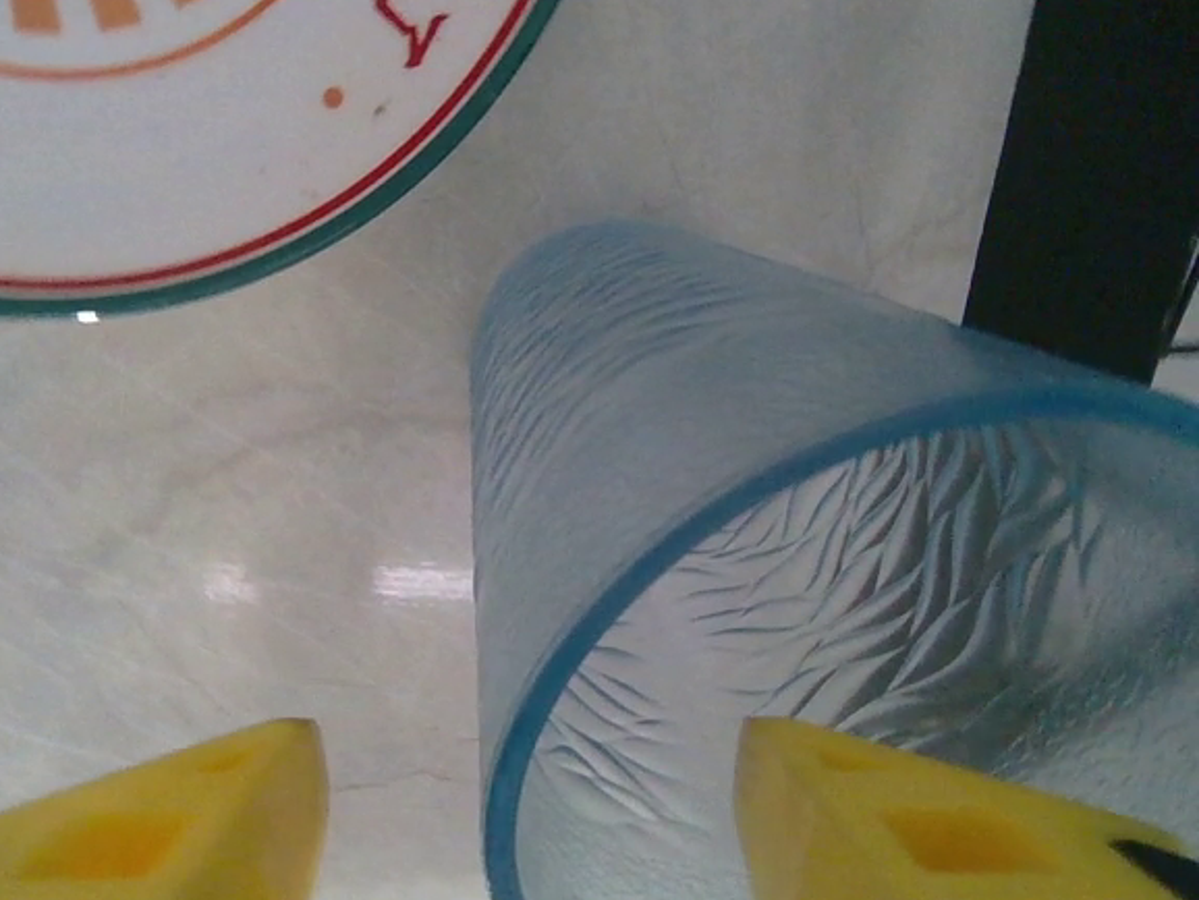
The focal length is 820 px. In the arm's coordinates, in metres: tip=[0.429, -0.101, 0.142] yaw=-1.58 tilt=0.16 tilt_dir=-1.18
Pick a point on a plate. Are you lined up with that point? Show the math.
Plate: pixel (117, 129)
Where the gripper would land: (452, 413)
Offset right in the image ~ -0.060 m
Offset up in the image ~ 0.066 m
Image right, in the arm's axes = (cos(yaw), sin(yaw)) = (cos(-1.58), sin(-1.58)) = (-0.009, -1.000)
Image up, in the arm's axes = (-sin(yaw), cos(yaw)) = (1.000, -0.009)
Move = offset right * image right + offset up * image up = -0.060 * (-0.009, -1.000) + 0.066 * (1.000, -0.009) = (0.067, 0.059) m
Goal = tip + move = (0.429, -0.101) + (0.067, 0.059) = (0.496, -0.042) m
Distance to move = sqrt(0.067**2 + 0.059**2) = 0.089 m
Lined up (within 0.02 m)? 0.089 >= 0.02, so no
